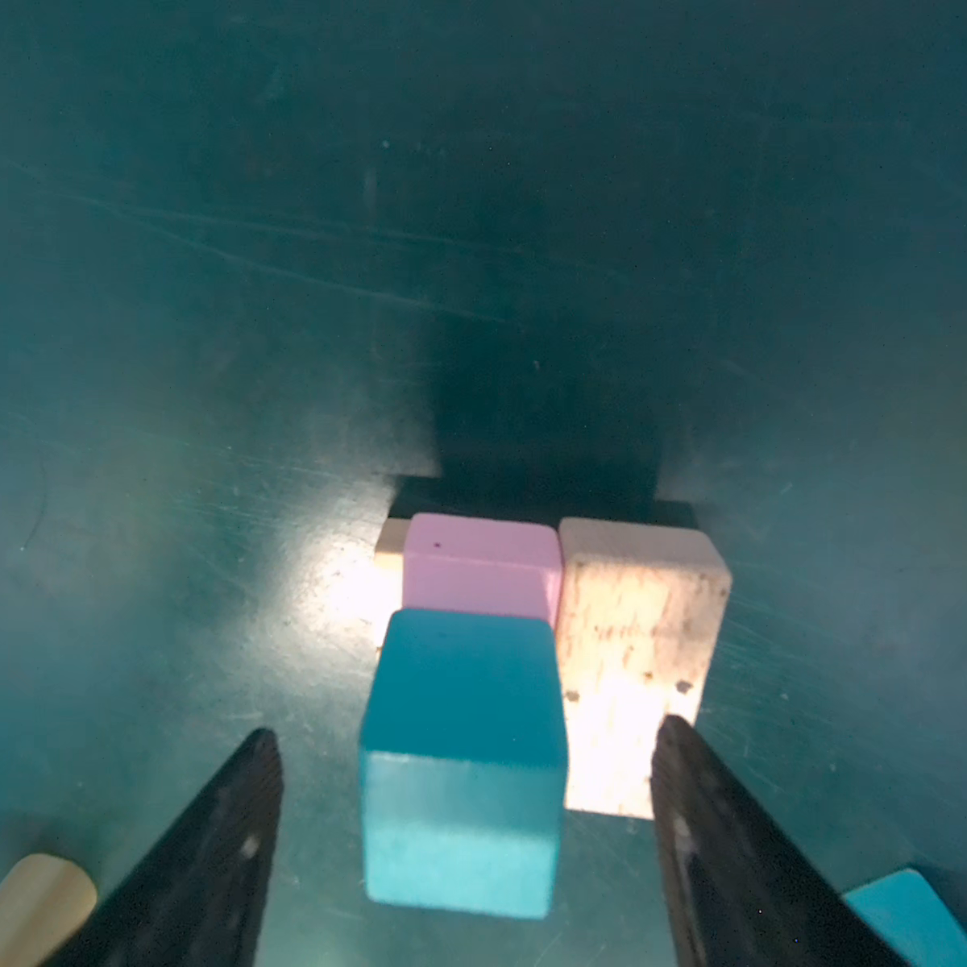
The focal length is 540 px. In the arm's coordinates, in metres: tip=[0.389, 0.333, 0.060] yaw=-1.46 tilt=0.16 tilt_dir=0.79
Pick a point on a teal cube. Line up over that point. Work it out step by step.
Teal cube: pixel (465, 753)
Where the gripper would land: (445, 755)
Error right in the picture ≈ 0.004 m
Error up in the picture ≈ 0.017 m
Picture right, in the arm's axes = (cos(yaw), sin(yaw)) = (cos(-1.46), sin(-1.46)) = (0.111, -0.994)
Picture up, in the arm's axes = (-sin(yaw), cos(yaw)) = (0.994, 0.111)
Move = error right × picture right + error up × picture up = 0.004 × (0.111, -0.994) + 0.017 × (0.994, 0.111) = (0.017, -0.002) m
New position = tip + move = (0.389, 0.333) + (0.017, -0.002) = (0.406, 0.331) m
Distance to move = √(0.017² + (-0.002)²) = 0.017 m
Lined up before moving (within 0.02 m)? 0.017 < 0.02, so yes
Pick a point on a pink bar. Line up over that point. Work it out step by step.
Pink bar: pixel (481, 566)
Where the gripper would land: (445, 755)
Error right in the picture ≈ 0.005 m
Error up in the picture ≈ 0.028 m
Picture right, in the arm's axes = (cos(yaw), sin(yaw)) = (cos(-1.46), sin(-1.46)) = (0.111, -0.994)
Picture up, in the arm's axes = (-sin(yaw), cos(yaw)) = (0.994, 0.111)
Move = error right × picture right + error up × picture up = 0.005 × (0.111, -0.994) + 0.028 × (0.994, 0.111) = (0.028, -0.002) m
New position = tip + move = (0.389, 0.333) + (0.028, -0.002) = (0.417, 0.331) m
Distance to move = √(0.028² + (-0.002)²) = 0.028 m
Lined up before moving (within 0.02 m)? 0.028 ≥ 0.02, so no
